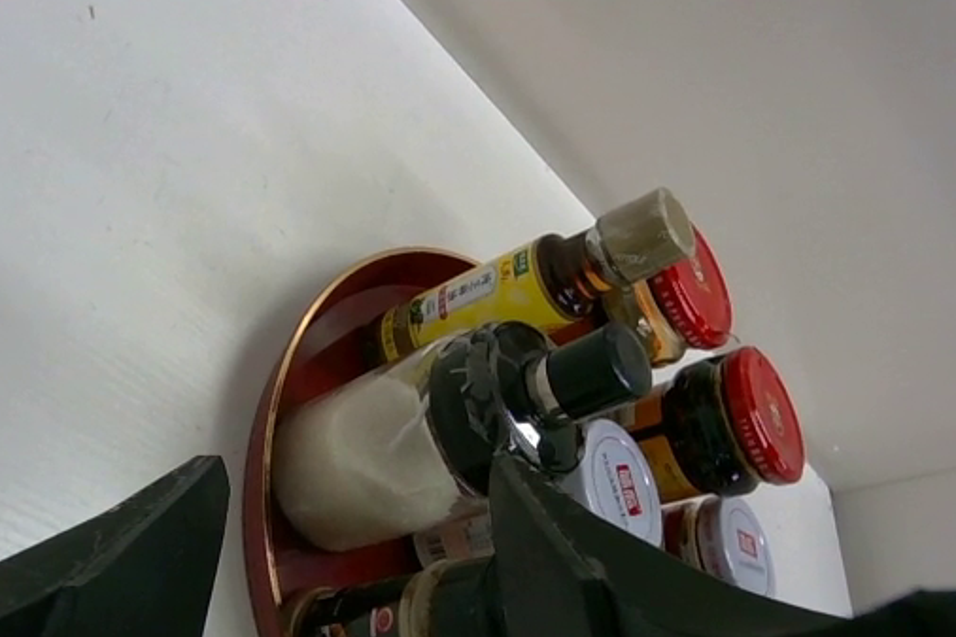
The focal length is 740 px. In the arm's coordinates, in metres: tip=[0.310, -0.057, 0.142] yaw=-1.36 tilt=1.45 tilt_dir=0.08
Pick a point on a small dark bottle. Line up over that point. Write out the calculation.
Small dark bottle: at (375, 630)
Going straight down, the gripper lands at: (72, 587)
Gap right in the image ≈ 0.075 m
Gap up in the image ≈ -0.011 m
Image right, in the arm's axes = (cos(yaw), sin(yaw)) = (cos(-1.36), sin(-1.36)) = (0.209, -0.978)
Image up, in the arm's axes = (-sin(yaw), cos(yaw)) = (0.978, 0.209)
Move = gap right * image right + gap up * image up = 0.075 * (0.209, -0.978) + (-0.011) * (0.978, 0.209) = (0.005, -0.076) m
New position = tip + move = (0.310, -0.057) + (0.005, -0.076) = (0.315, -0.133) m
Length of the move = sqrt(0.005^2 + (-0.076)^2) = 0.076 m
Lined up to begin with (within 0.02 m)? 0.076 >= 0.02, so no
